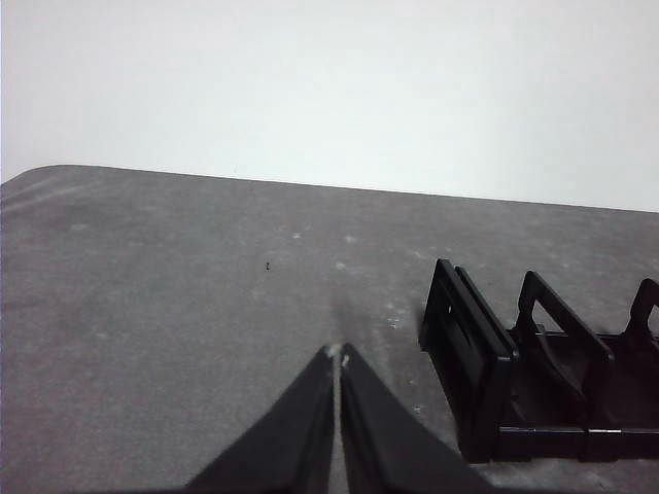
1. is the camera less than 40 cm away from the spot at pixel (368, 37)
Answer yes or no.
no
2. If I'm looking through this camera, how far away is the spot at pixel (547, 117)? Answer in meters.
Roughly 0.693 m.
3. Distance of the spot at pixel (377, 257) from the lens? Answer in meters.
Maybe 0.523 m.
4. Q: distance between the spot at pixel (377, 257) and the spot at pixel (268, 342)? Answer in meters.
That's roughly 0.196 m.
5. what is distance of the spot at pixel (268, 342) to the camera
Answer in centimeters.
The camera is 36.5 cm from the spot at pixel (268, 342).
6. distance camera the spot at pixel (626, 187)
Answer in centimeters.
Somewhere near 74.7 cm.
